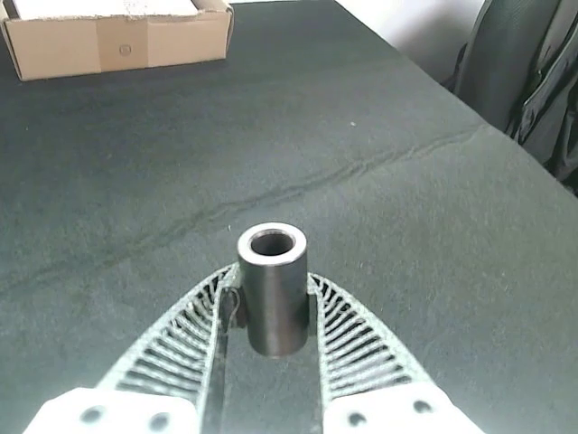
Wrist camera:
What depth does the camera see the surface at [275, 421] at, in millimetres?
212 mm from the camera.
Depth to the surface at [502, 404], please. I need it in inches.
Approximately 9.8 in.
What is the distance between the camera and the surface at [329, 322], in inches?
About 4.2 in.
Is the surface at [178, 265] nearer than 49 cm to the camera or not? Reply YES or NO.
YES.
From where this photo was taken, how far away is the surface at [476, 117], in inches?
18.5 in.
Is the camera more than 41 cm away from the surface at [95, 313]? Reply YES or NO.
NO.
